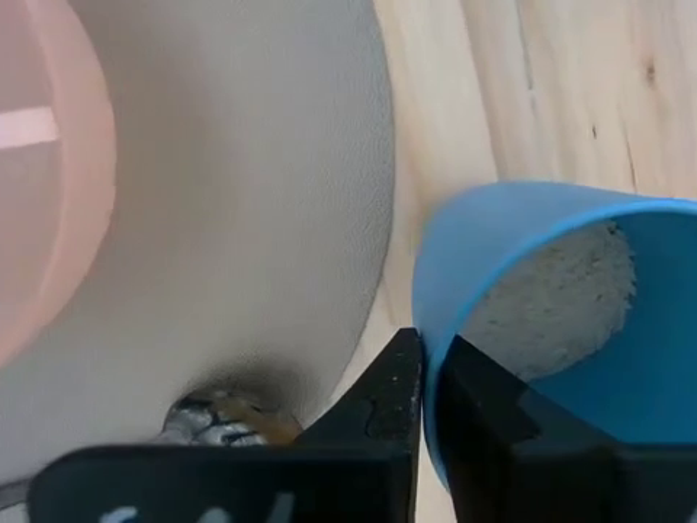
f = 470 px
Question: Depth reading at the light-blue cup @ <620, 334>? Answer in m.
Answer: about 0.150 m

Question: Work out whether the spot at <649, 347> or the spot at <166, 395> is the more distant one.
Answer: the spot at <166, 395>

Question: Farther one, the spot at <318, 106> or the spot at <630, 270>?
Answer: the spot at <318, 106>

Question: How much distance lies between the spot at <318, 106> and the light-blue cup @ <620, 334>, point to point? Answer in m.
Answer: about 0.137 m

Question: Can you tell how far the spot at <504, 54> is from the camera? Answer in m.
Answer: about 0.181 m

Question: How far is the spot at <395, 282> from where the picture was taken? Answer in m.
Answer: about 0.200 m

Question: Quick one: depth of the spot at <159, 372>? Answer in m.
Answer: about 0.209 m

